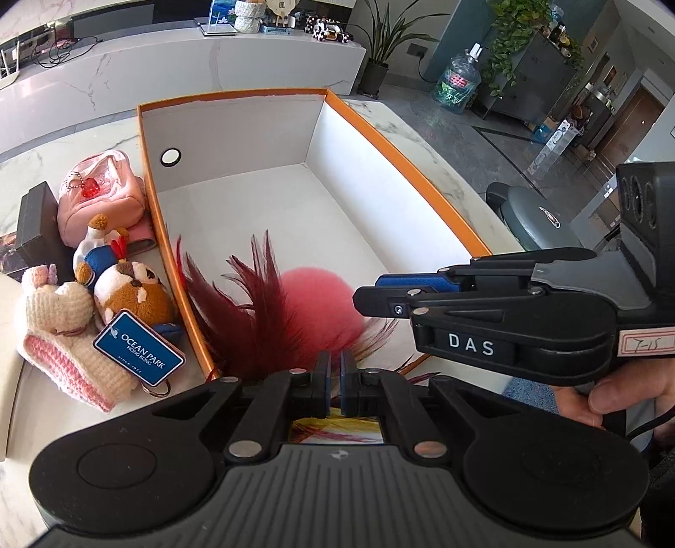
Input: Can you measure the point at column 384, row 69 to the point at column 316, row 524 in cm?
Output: 190.9
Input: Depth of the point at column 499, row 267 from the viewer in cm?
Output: 16.9
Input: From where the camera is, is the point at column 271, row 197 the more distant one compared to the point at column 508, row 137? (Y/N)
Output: N
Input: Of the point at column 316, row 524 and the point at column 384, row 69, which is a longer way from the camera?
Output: point at column 384, row 69
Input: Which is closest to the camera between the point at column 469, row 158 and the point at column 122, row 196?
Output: point at column 122, row 196
